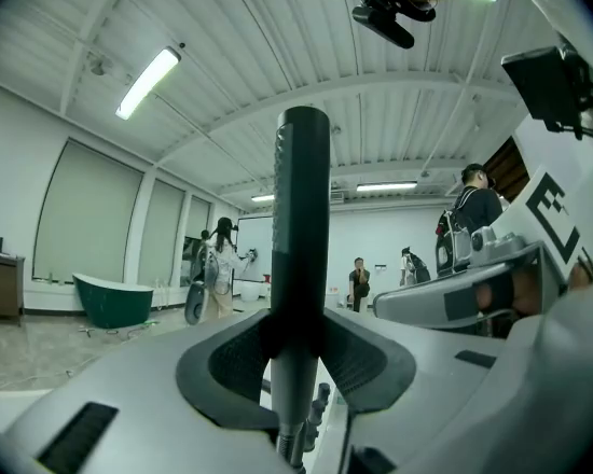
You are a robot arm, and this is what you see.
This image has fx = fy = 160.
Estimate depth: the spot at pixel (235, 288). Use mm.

Roughly 4610 mm from the viewpoint.

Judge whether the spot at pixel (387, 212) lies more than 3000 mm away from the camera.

Yep

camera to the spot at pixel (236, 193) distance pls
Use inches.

It's roughly 154.2 in from the lens.

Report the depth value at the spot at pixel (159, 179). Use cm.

264.7 cm, roughly.

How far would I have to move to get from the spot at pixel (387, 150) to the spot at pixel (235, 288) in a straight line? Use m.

They're about 5.180 m apart.

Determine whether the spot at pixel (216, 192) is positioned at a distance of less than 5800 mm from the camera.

Yep

